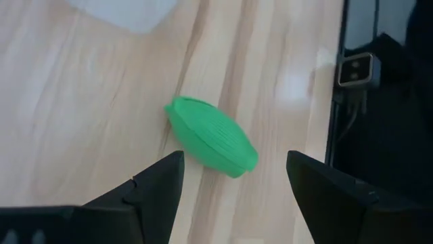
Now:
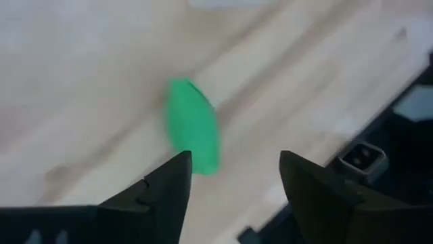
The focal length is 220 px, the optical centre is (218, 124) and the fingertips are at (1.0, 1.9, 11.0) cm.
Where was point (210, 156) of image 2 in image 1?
[245, 147]
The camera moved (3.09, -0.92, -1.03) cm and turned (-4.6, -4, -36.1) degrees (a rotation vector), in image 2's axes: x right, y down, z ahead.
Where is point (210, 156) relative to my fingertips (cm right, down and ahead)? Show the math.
Match in image 1: (245, 147)
Lens distortion: small
With the camera's turn undone = (245, 147) rotated by (4.6, 4, 36.1) degrees = (246, 147)
Parallax in x = 246 - 210 = 36 px
Pixels from centre = 246 - 218 = 28 px
Depth = (focal length × move right - pixels from centre × move ahead) / parallax = (220 × 3.09 - 28 × (-1.03)) / 36 = (679.8 - (-28.84)) / 36 = 708.64 / 36 = 19.7 cm
Right of the camera = (x - centre x) × depth / focal length = (210 - 218) × 19.7 / 220 = -0.7 cm
Down from the camera = (y - centre y) × depth / focal length = (156 - 124) × 19.7 / 220 = 2.9 cm
From the fingertips = (right, down, depth) - fingertips = (-0.7, 2.9, 19.7) - (1.0, 1.9, 11.0) = (-1.7, 1.0, 8.7) cm
Between the fingers? no
